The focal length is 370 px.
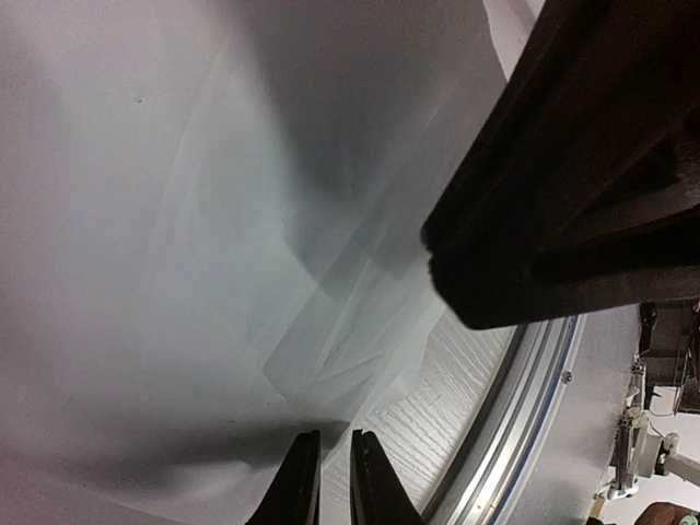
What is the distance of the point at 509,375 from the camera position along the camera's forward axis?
21.7cm

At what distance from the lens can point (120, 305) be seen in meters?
0.09

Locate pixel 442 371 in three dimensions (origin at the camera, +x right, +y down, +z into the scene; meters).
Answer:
(0.052, 0.059, 0.180)

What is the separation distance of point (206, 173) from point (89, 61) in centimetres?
5.4

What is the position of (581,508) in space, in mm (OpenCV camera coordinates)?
(358, 375, 385)

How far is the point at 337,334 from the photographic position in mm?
140

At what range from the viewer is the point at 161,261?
0.334 ft

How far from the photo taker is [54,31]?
0.250 ft

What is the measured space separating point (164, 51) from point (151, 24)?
0.039ft

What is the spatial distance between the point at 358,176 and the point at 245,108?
0.176 feet

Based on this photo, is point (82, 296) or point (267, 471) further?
point (267, 471)

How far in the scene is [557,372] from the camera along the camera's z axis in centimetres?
24.8

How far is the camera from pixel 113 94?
0.298 feet

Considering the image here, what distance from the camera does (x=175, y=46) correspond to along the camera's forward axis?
102 mm

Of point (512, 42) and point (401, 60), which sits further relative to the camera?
point (512, 42)

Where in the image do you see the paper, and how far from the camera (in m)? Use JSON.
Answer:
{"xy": [197, 273], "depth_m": 0.109}

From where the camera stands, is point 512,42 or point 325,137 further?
point 512,42

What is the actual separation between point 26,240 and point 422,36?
204mm
